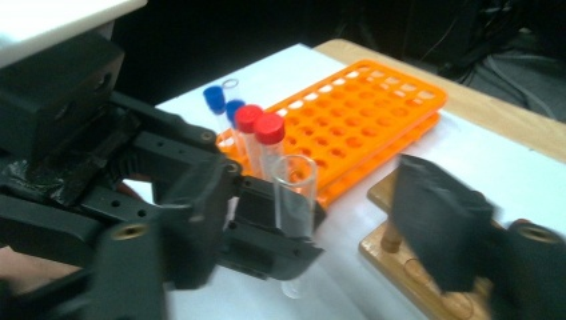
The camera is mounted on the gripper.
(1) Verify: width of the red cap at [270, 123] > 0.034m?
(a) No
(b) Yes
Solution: a
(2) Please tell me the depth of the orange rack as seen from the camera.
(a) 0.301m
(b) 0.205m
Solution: a
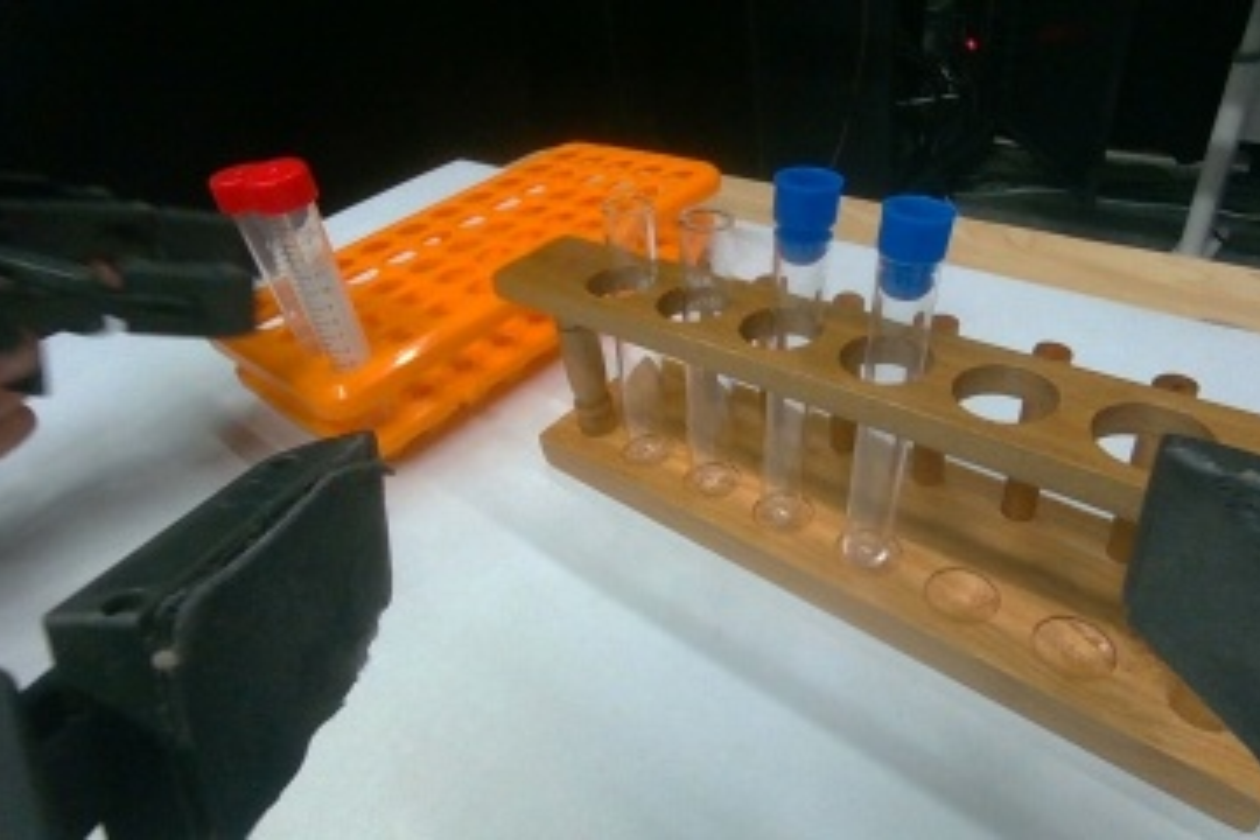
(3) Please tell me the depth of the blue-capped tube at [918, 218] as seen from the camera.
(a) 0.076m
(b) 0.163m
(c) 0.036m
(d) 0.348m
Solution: b
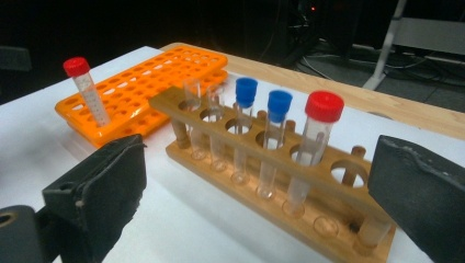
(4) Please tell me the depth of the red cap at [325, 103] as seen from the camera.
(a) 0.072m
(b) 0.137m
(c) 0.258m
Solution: b
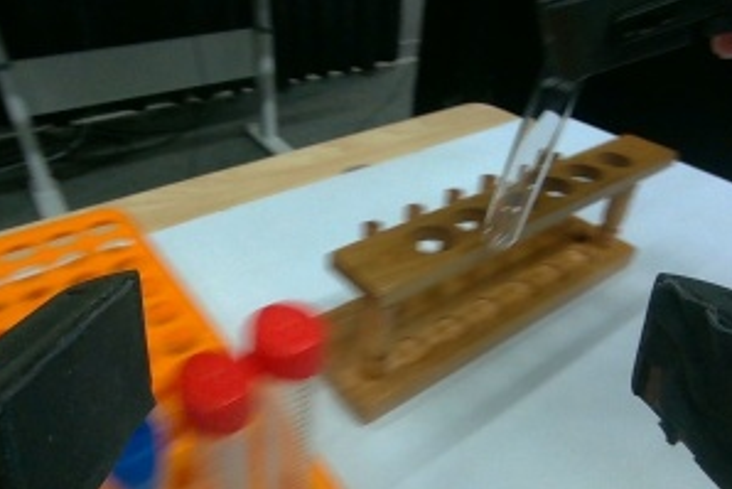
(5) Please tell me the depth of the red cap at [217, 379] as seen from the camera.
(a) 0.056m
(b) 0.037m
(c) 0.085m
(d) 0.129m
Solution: d
